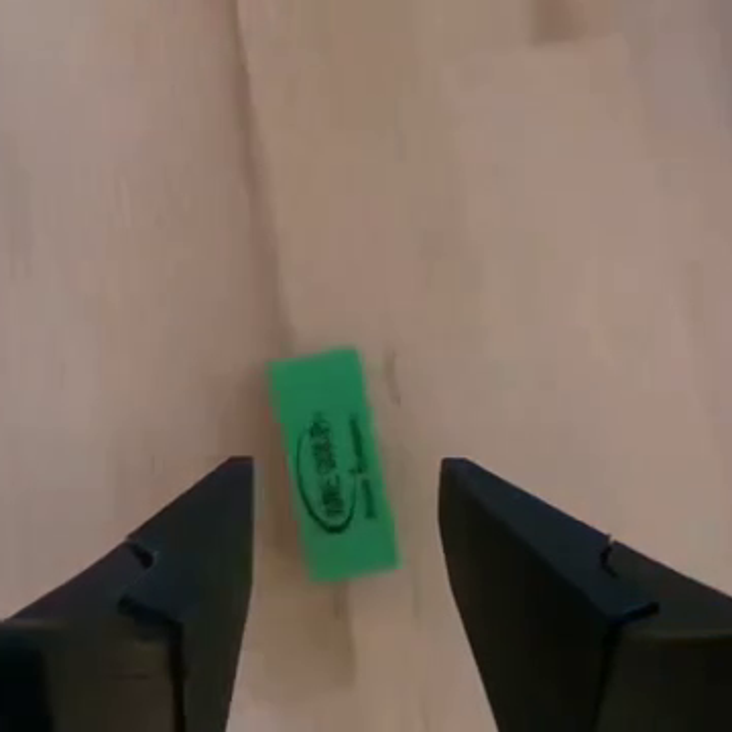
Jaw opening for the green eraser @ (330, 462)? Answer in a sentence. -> The green eraser @ (330, 462) measures 2.0 centimetres across.
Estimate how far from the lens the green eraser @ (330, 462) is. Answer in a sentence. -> Seen from the camera, the green eraser @ (330, 462) lies at a depth of 14.0 centimetres.
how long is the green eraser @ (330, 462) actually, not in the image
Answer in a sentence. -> In the real world, the longest dimension of the green eraser @ (330, 462) is about 4.8 centimetres.
